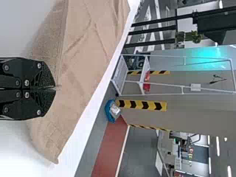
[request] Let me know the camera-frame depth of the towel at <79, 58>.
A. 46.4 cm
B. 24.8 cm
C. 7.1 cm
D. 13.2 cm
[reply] A
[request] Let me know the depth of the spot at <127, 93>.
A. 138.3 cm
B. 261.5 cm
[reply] B
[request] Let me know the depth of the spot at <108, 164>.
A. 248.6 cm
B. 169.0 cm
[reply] A
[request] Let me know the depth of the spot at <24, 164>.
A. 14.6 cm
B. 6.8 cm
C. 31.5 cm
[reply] C
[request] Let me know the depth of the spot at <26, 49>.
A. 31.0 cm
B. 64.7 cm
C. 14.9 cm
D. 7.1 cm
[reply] A
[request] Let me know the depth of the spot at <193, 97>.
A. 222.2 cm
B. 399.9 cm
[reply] A
